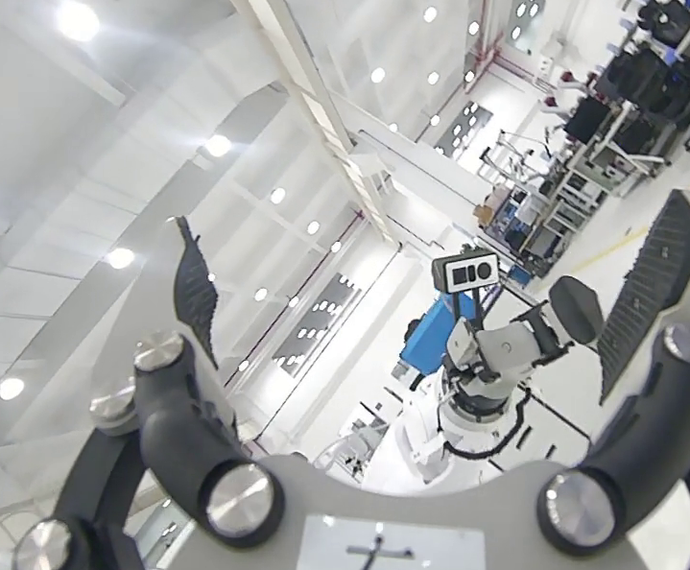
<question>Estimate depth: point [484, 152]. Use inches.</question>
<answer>Approximately 233.5 in.</answer>
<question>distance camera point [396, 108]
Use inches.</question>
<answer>Approximately 241.9 in.</answer>
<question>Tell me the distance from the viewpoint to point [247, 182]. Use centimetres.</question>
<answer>Approximately 500.2 cm.</answer>
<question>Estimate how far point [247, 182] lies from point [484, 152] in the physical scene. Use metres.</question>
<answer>Approximately 3.173 m.</answer>
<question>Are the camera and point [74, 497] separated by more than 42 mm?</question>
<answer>Yes.</answer>
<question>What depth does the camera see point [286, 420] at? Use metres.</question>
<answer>Approximately 6.637 m.</answer>
